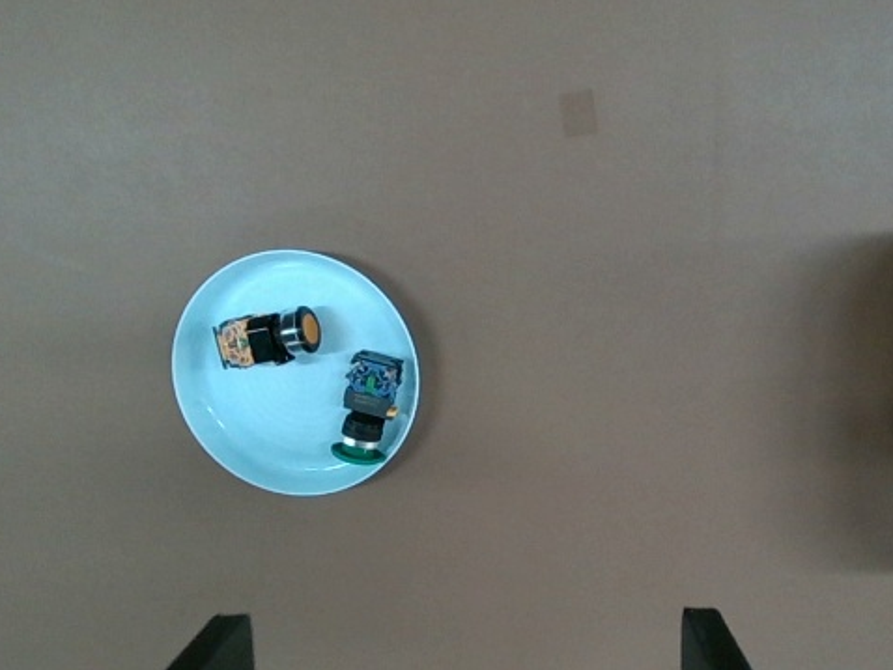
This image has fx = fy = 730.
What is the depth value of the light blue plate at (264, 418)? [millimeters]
552 millimeters, roughly.

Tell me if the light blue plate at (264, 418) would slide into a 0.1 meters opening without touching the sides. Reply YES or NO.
NO

